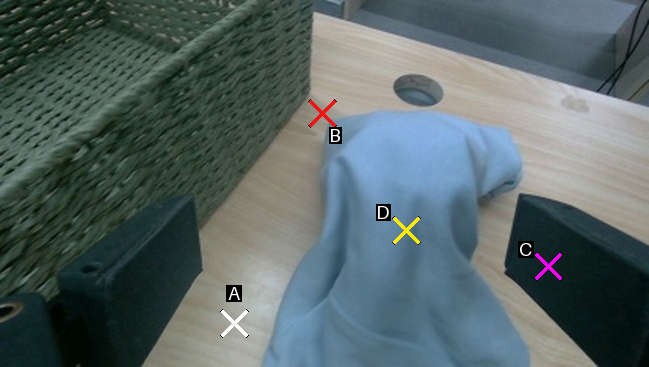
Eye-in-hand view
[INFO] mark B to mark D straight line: 183 mm
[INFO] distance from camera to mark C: 77 mm
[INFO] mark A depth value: 198 mm
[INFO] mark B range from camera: 305 mm
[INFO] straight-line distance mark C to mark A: 173 mm
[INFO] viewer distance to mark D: 147 mm
